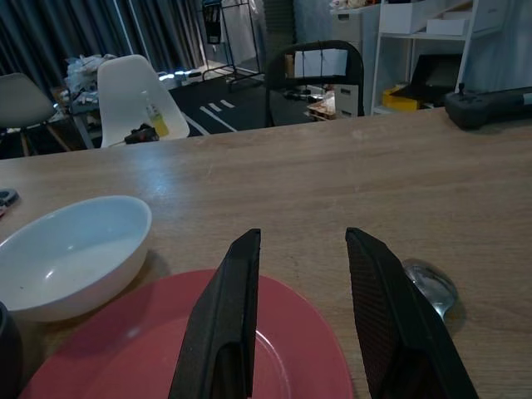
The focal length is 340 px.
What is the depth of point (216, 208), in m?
0.422
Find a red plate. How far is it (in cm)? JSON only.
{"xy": [152, 343], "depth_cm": 25.8}
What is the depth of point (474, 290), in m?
0.257
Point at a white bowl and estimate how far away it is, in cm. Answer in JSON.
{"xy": [71, 249], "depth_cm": 36.7}
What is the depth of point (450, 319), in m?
0.239
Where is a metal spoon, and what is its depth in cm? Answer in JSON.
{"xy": [431, 288], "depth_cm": 25.2}
